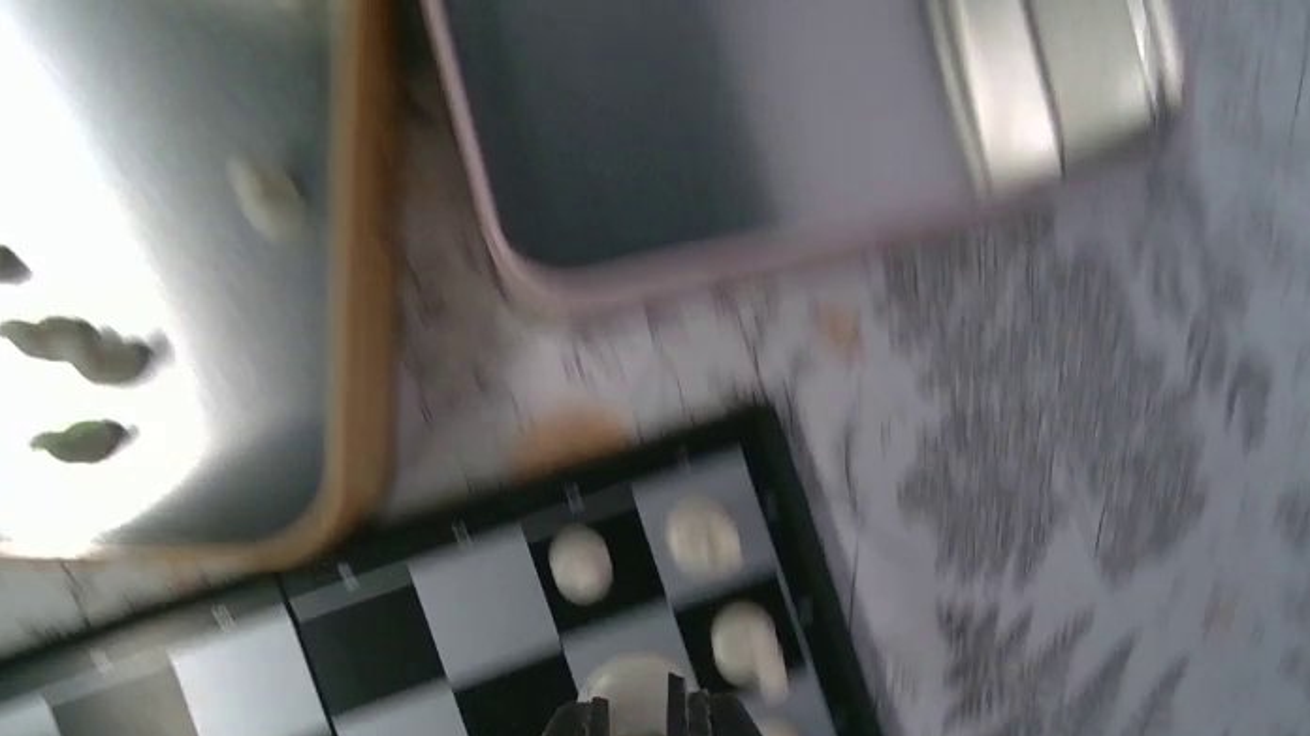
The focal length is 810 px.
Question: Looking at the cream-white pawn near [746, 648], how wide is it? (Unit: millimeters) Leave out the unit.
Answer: 18

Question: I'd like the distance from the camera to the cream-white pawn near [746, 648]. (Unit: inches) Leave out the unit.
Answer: 8.6

